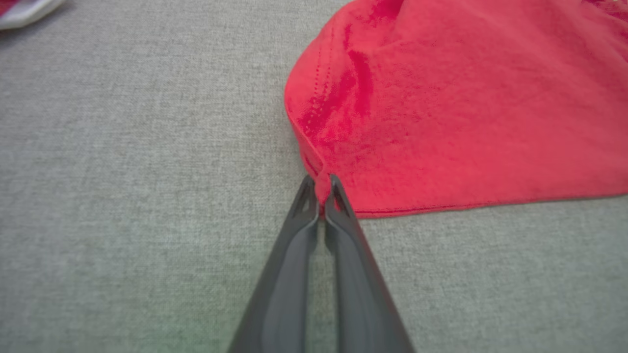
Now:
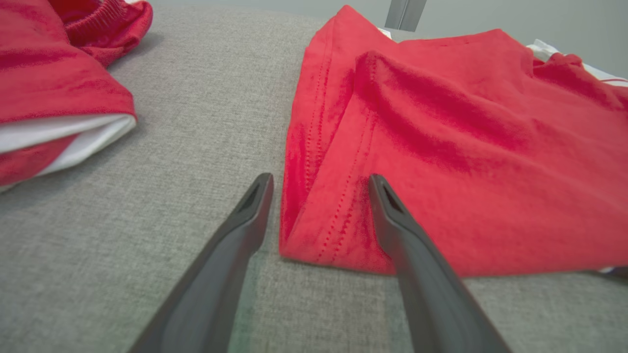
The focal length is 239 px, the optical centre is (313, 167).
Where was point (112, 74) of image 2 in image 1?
out of view
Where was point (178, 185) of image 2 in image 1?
[107, 31]
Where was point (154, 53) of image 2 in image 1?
out of view
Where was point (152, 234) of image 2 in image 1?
[91, 57]
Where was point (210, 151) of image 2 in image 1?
[130, 11]
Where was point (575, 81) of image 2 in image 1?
out of view
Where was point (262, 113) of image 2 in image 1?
out of view
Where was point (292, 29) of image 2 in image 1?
out of view
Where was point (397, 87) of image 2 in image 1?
out of view
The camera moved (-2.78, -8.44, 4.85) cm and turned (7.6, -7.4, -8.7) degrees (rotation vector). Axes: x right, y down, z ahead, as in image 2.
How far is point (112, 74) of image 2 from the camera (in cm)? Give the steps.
In image 1: out of view, so can't triangulate
Depth by eye ≈ 16.1 cm
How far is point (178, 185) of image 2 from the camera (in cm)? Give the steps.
In image 1: (107, 31)
Lens distortion: too large to triangulate
Depth by eye ≈ 10.9 cm
